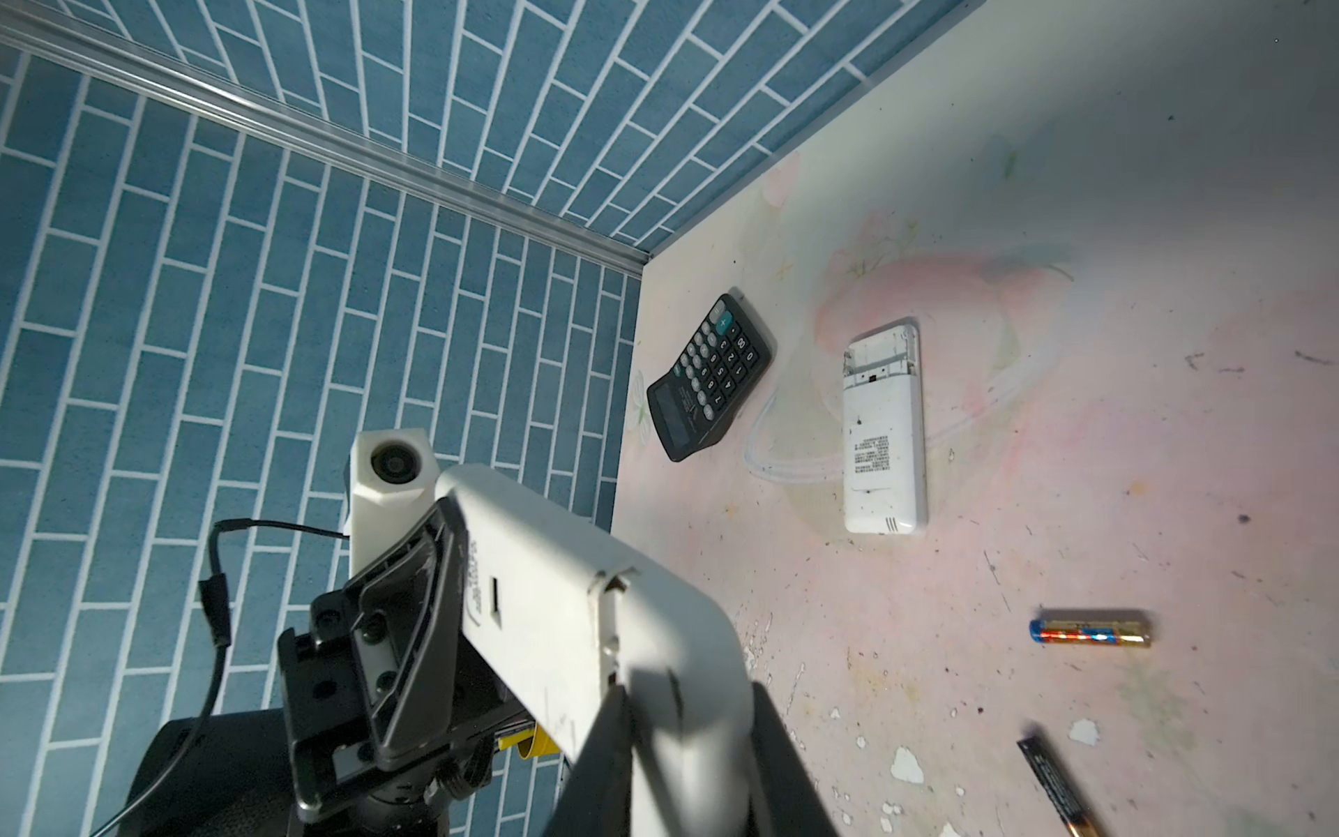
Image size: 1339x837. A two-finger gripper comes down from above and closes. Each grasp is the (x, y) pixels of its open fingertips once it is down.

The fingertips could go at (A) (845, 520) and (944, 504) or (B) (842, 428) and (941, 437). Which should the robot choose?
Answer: B

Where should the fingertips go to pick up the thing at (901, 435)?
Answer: [[838, 428], [946, 398]]

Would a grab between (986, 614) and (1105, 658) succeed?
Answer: No

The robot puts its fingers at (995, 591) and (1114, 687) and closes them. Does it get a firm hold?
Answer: No

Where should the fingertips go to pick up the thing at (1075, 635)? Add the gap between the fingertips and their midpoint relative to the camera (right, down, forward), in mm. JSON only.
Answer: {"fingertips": [[992, 624], [1218, 638]], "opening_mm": 84, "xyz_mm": [188, 82, 218]}

